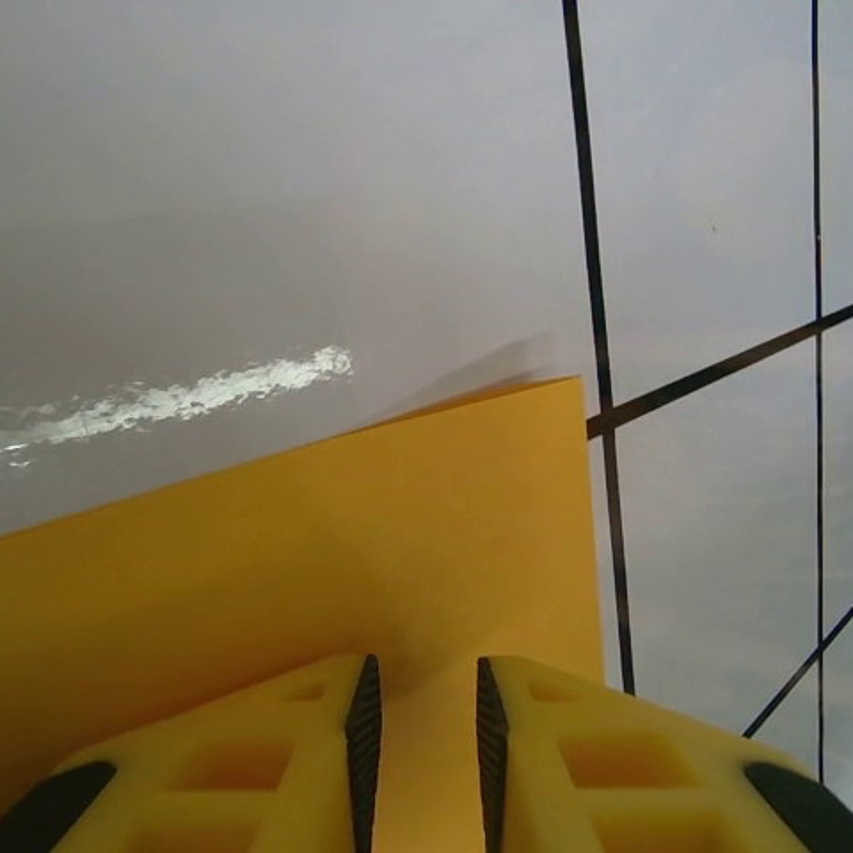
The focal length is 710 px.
relative position of the orange-yellow sheet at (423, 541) wrt fingertips in gripper coords
Give it in mm. Answer in JSON. Positive means right and up and forward.

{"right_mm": -1, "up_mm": 14, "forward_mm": 13}

